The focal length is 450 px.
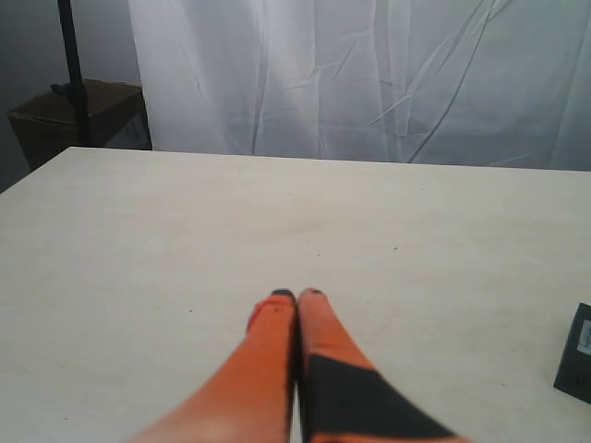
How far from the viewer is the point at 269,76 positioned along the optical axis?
76.5 cm

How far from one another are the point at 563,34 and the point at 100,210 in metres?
0.71

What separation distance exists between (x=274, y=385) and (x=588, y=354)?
343mm

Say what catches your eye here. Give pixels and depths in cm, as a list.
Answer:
- brown box (48, 108): 85.8 cm
- dark stand pole (73, 69): 75.5 cm

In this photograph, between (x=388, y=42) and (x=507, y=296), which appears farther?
(x=388, y=42)

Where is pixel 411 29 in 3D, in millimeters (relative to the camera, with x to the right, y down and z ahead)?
(184, -268, 717)

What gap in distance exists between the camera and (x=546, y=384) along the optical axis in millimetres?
337

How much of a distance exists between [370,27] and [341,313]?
49.8 centimetres

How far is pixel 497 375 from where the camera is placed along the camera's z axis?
34.4 centimetres

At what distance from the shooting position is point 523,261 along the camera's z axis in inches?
18.60

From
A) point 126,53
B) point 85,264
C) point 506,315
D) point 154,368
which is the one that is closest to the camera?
point 154,368

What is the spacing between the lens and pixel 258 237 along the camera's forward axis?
499mm

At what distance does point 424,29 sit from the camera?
71.5 cm

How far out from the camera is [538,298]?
16.61 inches

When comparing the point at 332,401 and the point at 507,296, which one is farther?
the point at 507,296

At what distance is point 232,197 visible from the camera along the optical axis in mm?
581

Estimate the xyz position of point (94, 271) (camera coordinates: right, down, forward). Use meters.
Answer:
(-0.192, 0.068, 0.441)

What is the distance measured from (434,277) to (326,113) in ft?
1.38
